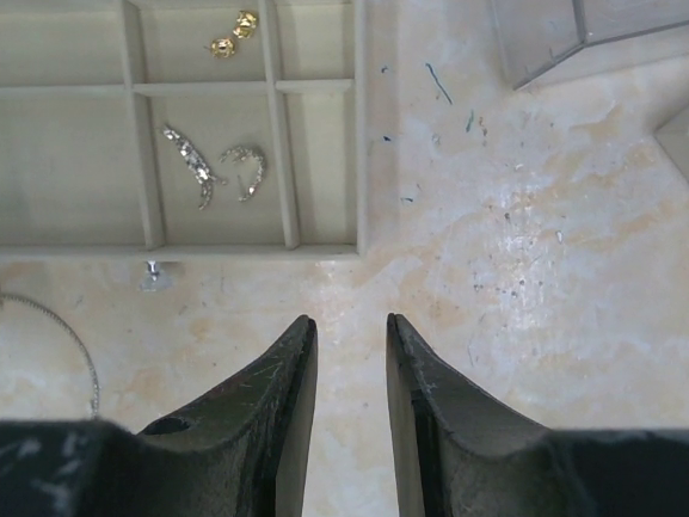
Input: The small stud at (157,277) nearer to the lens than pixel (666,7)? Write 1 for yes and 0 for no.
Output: 0
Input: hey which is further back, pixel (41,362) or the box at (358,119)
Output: Pixel (41,362)
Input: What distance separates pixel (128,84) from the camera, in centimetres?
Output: 26.1 centimetres
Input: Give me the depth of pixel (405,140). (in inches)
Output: 10.7 inches
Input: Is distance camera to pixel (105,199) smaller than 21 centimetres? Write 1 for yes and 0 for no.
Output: 0
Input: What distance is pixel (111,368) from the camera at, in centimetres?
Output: 30.9 centimetres
